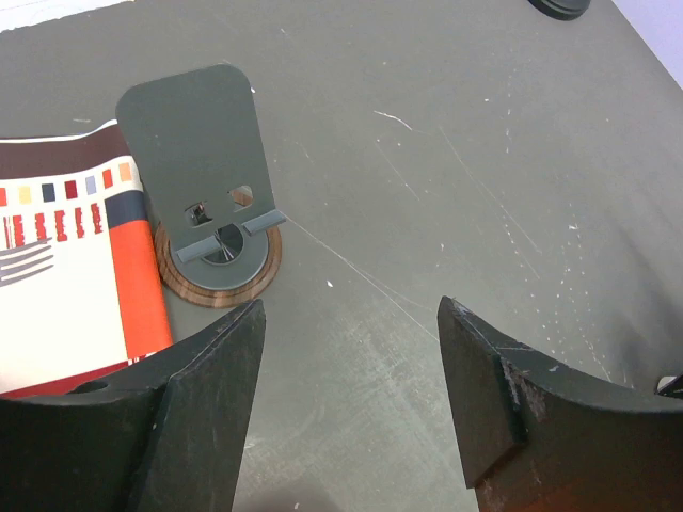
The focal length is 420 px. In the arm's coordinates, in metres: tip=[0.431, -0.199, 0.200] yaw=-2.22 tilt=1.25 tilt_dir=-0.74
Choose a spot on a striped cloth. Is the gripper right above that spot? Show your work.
Striped cloth: at (77, 322)
Where the gripper would land: (285, 365)
Gap right in the image ~ -0.140 m
Gap up in the image ~ 0.021 m
Image right, in the arm's axes = (cos(yaw), sin(yaw)) = (cos(-2.22), sin(-2.22)) = (-0.605, -0.797)
Image up, in the arm's axes = (-sin(yaw), cos(yaw)) = (0.797, -0.605)
Move = gap right * image right + gap up * image up = -0.140 * (-0.605, -0.797) + 0.021 * (0.797, -0.605) = (0.101, 0.099) m
Goal = tip + move = (0.431, -0.199) + (0.101, 0.099) = (0.532, -0.100) m
Length of the move = sqrt(0.101**2 + 0.099**2) = 0.141 m
Lined up (within 0.02 m)? 0.141 >= 0.02, so no
